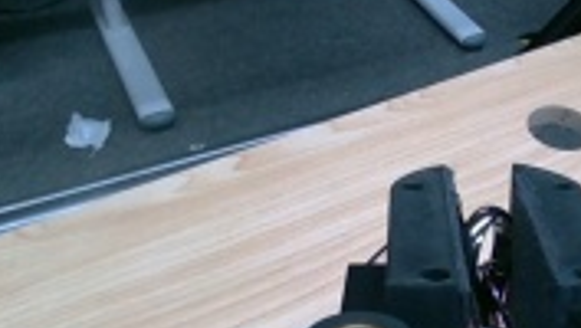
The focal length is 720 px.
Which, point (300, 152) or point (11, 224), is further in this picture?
point (11, 224)

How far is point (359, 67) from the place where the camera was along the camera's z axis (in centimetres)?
164.3

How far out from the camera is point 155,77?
1.55m

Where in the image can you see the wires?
[487,247]

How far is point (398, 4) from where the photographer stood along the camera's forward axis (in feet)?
6.00

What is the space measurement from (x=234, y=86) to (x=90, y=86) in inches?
11.83

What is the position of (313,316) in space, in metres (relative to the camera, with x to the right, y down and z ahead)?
(0.014, 0.083, 0.389)

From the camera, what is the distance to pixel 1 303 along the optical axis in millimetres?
407

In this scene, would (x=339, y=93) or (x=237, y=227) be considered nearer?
(x=237, y=227)

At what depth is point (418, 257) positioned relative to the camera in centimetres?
8.5

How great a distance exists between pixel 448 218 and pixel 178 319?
0.32 meters

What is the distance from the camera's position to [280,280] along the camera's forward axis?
0.41 m

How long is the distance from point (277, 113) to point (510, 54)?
600 mm

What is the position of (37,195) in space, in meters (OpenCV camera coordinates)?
(-0.449, 0.058, 1.388)

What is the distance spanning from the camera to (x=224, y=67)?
64.92 inches

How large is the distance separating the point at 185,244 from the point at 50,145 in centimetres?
112.2

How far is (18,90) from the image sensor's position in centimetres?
160.6

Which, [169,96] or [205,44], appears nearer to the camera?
[169,96]
